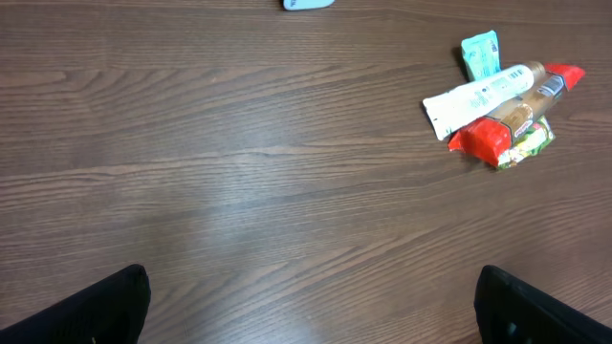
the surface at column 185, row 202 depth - 40.4 centimeters
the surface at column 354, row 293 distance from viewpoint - 45.7 centimeters
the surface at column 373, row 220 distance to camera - 48.1 centimeters
